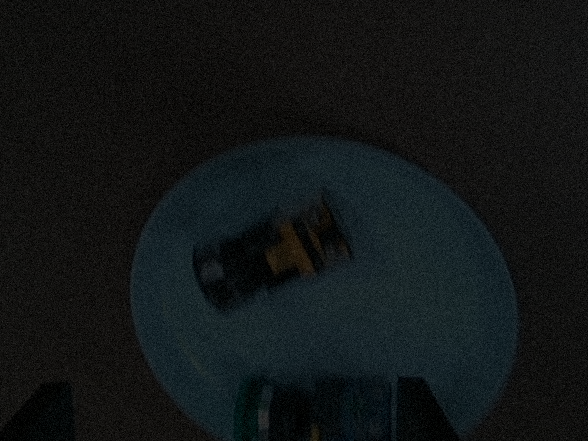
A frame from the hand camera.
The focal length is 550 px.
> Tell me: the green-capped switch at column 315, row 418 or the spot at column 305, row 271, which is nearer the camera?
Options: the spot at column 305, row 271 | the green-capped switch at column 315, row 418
the spot at column 305, row 271
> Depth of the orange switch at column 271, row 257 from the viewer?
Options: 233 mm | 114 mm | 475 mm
233 mm
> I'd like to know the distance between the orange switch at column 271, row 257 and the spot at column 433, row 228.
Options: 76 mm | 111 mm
76 mm
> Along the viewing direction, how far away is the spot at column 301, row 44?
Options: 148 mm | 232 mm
232 mm
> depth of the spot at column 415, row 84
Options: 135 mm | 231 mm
231 mm
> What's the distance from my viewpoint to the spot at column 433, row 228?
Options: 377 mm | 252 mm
252 mm
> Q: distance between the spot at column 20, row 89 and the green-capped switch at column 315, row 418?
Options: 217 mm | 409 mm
217 mm
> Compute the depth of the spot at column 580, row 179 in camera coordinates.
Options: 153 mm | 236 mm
236 mm
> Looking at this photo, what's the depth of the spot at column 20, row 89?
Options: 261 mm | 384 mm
261 mm
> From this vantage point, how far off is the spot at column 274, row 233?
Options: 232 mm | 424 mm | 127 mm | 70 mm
232 mm
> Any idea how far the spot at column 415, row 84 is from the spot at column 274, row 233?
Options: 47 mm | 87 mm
87 mm
